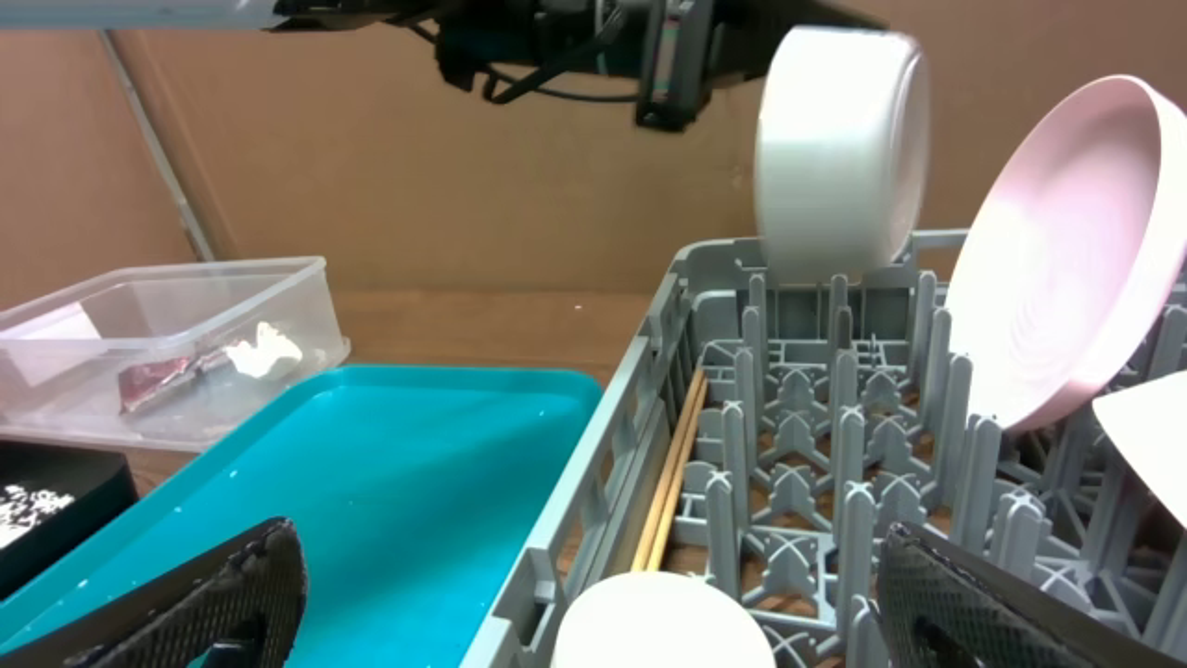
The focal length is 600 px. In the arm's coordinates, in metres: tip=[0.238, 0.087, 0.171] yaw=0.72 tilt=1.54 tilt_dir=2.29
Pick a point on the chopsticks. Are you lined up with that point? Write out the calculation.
Chopsticks: at (672, 455)
Spot straight below the gripper: below the image
Gap right in the image ~ 0.026 m
Gap up in the image ~ 0.214 m
Image right, in the arm's axes = (cos(yaw), sin(yaw)) = (cos(0.72), sin(0.72)) = (0.752, 0.659)
Image up, in the arm's axes = (-sin(yaw), cos(yaw)) = (-0.659, 0.752)
Move = gap right * image right + gap up * image up = 0.026 * (0.752, 0.659) + 0.214 * (-0.659, 0.752) = (-0.121, 0.178) m
New position = tip + move = (0.238, 0.087) + (-0.121, 0.178) = (0.117, 0.265) m
Length of the move = sqrt((-0.121)**2 + 0.178**2) = 0.215 m
Lined up (within 0.02 m)? 0.215 >= 0.02, so no
